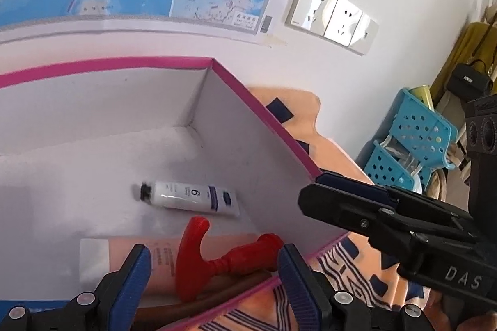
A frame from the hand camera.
object width the white tube at column 208, row 199 (centimeters): 2.6
the white tube at column 208, row 199 span (centimeters): 10.2
